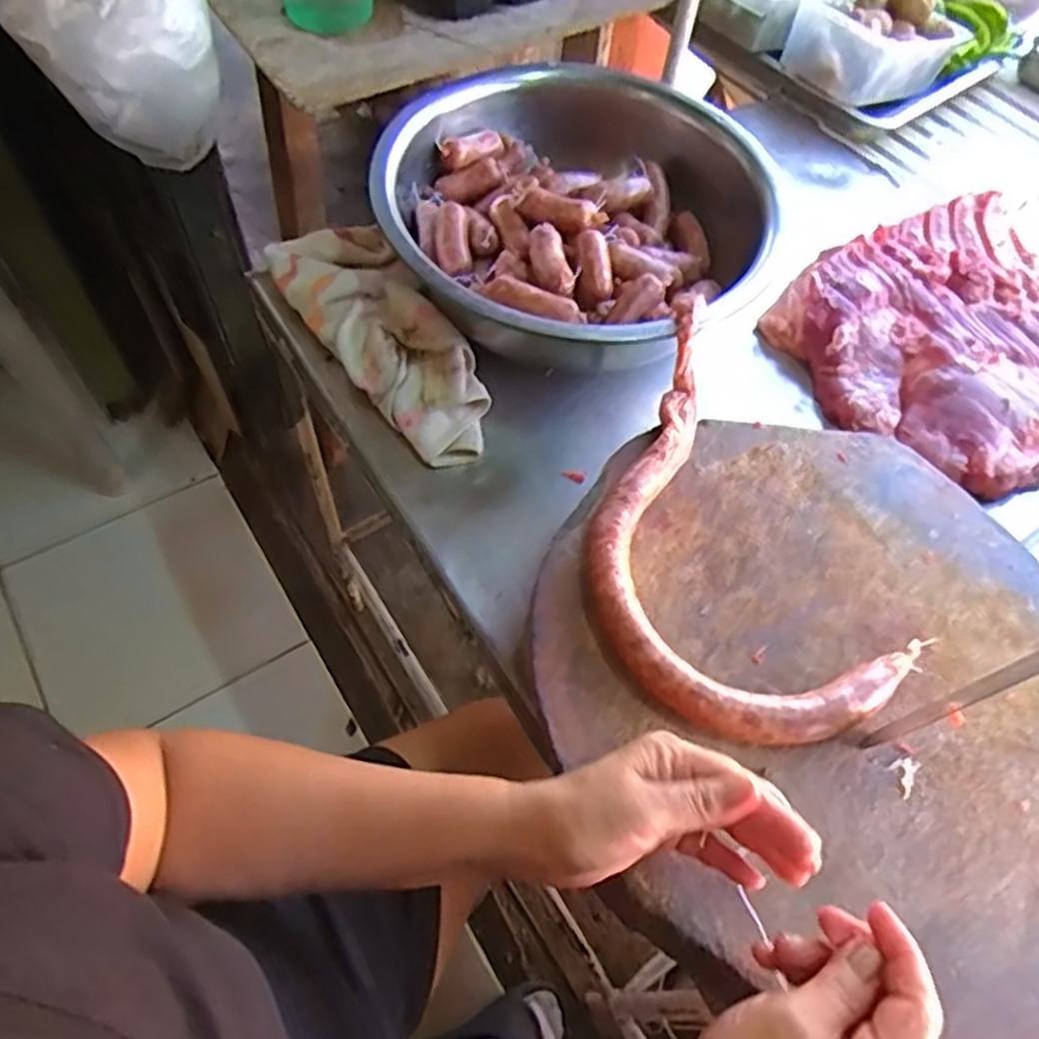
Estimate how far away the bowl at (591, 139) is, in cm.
73.3
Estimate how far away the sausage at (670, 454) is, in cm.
54.6
